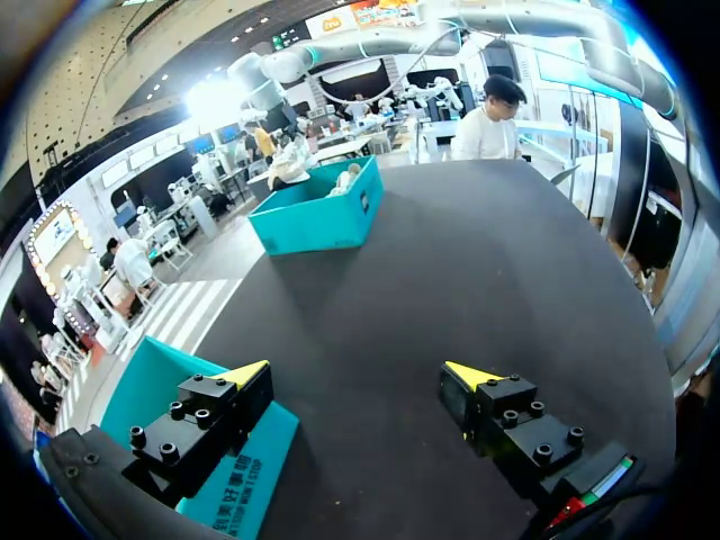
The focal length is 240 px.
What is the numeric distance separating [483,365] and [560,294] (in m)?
0.209

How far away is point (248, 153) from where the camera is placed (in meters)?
4.467

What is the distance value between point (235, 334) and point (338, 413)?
29.8cm

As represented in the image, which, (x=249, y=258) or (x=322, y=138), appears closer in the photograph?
(x=249, y=258)

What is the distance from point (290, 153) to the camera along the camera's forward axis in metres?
0.567

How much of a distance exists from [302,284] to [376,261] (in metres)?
0.173

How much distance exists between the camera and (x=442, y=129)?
5.621 ft

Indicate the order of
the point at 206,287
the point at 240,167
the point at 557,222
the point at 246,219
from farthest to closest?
1. the point at 240,167
2. the point at 246,219
3. the point at 206,287
4. the point at 557,222

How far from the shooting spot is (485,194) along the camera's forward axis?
628mm

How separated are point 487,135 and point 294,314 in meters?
1.406

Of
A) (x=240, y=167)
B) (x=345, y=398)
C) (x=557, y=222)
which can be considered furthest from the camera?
(x=240, y=167)

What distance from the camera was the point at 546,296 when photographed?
315 mm

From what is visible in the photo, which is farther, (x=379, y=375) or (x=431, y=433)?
(x=379, y=375)

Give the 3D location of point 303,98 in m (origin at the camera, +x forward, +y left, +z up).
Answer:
(5.455, 1.597, 5.222)

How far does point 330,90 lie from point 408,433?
7.579 metres

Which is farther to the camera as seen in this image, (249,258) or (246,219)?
(246,219)

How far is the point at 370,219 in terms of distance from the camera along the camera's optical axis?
2.121ft

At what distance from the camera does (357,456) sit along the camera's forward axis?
0.231 m

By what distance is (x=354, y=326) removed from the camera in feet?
1.293

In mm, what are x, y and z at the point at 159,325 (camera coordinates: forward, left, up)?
(2054, 2354, -593)

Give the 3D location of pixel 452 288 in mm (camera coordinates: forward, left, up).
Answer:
(397, -168, -23)

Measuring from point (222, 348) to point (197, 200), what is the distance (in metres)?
4.334

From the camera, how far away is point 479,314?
340 millimetres
